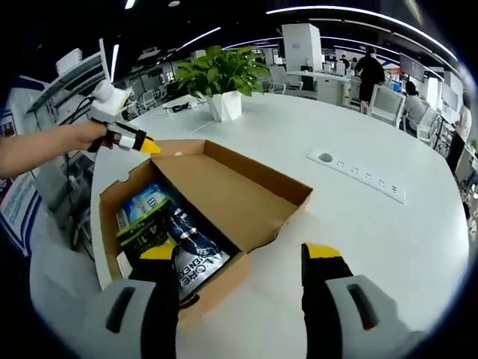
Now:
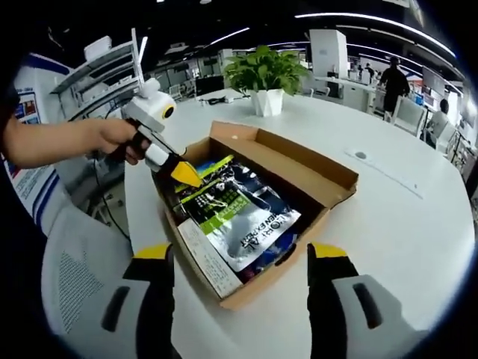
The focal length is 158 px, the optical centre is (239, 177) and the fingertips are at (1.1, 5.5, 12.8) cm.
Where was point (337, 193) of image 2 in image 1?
[277, 217]
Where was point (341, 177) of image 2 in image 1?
[292, 193]
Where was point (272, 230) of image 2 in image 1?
[197, 274]
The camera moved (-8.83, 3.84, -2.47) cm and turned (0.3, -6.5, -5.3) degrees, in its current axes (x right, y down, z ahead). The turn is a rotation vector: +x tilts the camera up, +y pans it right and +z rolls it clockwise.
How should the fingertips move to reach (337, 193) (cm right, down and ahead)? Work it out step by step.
Match in image 1: (277, 217)
Lens distortion: too large to triangulate
Estimated depth ≈ 22.1 cm
Right of the camera ≈ 16.1 cm
Down from the camera ≈ 2.7 cm
Offset = (right, down, depth) − fingertips = (16.1, 2.7, 22.1) − (1.1, 5.5, 12.8) = (15.0, -2.8, 9.3) cm
Between the fingers? no
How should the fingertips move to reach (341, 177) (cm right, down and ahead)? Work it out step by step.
Match in image 1: (292, 193)
Lens distortion: too large to triangulate
Estimated depth ≈ 27.0 cm
Right of the camera ≈ 20.6 cm
Down from the camera ≈ 0.1 cm
Offset = (right, down, depth) − fingertips = (20.6, 0.1, 27.0) − (1.1, 5.5, 12.8) = (19.5, -5.4, 14.2) cm
Between the fingers? no
